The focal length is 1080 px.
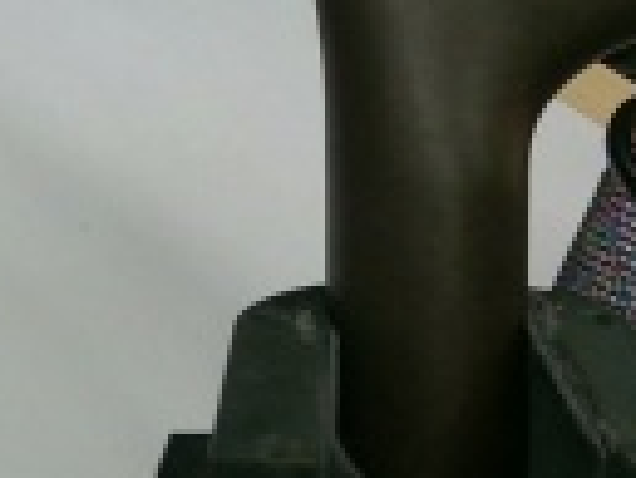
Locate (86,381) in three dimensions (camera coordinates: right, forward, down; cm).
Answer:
(-6.1, 28.1, 3.8)

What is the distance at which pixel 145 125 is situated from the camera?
381 millimetres

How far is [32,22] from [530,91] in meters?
0.368

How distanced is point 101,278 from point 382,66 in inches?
9.62

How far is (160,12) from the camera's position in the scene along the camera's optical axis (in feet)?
1.479

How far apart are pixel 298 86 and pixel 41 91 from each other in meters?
0.100

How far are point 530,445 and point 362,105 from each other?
0.029 m

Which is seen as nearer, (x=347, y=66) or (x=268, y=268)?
(x=347, y=66)

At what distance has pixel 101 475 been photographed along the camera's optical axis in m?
0.258

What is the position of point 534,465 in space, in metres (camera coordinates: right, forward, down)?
(0.017, 0.081, 0.017)

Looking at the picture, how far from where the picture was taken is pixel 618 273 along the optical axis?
0.239 meters

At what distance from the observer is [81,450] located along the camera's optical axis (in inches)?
10.35

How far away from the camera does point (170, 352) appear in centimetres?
29.7

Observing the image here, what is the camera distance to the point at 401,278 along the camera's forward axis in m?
0.080

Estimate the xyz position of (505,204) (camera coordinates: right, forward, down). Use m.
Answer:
(0.014, 0.082, -0.003)

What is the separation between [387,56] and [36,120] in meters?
0.307

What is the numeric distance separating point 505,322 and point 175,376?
21.6 cm

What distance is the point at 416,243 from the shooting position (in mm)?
80

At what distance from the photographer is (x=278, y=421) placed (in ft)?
0.236

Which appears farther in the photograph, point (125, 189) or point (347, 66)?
point (125, 189)
